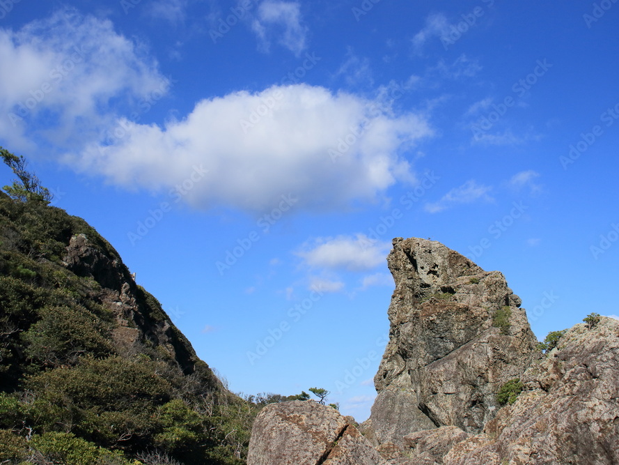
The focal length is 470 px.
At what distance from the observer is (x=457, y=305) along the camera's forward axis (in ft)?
146

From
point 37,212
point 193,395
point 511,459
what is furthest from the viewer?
point 37,212

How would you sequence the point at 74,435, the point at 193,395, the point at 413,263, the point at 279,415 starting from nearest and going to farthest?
the point at 279,415 < the point at 74,435 < the point at 193,395 < the point at 413,263

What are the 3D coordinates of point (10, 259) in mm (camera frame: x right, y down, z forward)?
(-16692, 1520, 26635)

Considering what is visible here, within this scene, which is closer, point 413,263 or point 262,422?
point 262,422

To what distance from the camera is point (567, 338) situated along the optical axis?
66.3ft

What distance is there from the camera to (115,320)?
103 feet

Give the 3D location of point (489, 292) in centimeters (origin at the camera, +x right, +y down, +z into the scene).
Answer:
(1709, 567, 4408)

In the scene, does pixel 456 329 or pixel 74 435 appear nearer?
pixel 74 435

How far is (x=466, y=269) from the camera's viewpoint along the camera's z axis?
155 ft

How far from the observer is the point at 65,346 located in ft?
73.9

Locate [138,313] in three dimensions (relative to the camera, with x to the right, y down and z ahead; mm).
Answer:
(-13053, 6198, 36348)

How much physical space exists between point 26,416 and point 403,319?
1536 inches

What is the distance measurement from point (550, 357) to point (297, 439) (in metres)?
12.0

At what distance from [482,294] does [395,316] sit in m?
10.7

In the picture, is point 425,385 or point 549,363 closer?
point 549,363

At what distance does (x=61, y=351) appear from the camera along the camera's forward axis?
22168mm

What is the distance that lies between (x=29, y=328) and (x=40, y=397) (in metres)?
5.66

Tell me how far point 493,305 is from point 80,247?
3559 cm

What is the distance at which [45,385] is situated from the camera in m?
19.2

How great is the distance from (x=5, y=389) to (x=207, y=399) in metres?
17.3

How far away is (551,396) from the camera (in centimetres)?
1567

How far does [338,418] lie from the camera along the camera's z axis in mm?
11252
